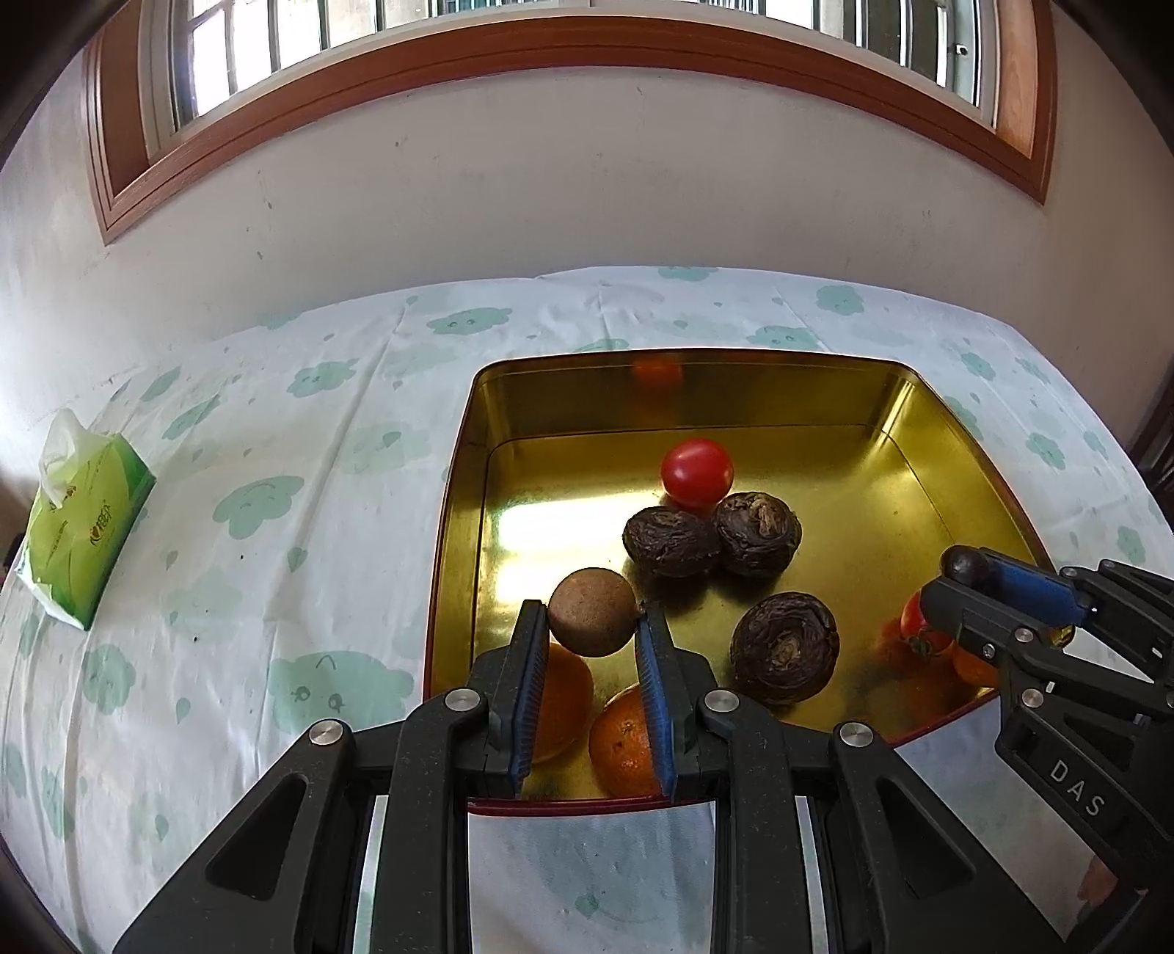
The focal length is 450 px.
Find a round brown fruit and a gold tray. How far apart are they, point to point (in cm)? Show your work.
Round brown fruit: pixel (593, 610), depth ≈ 11.0 cm
Gold tray: pixel (564, 442), depth ≈ 23.0 cm
Gap across the image ≈ 5.8 cm
Depth gap = 23.0 - 11.0 = 12.0 cm
Straight-line distance = √(gap across the image² + depth gap²) = √(5.8² + 12.0²) = 13.3 cm
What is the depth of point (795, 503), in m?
0.202
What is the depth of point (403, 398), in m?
0.266
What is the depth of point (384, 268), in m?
0.473
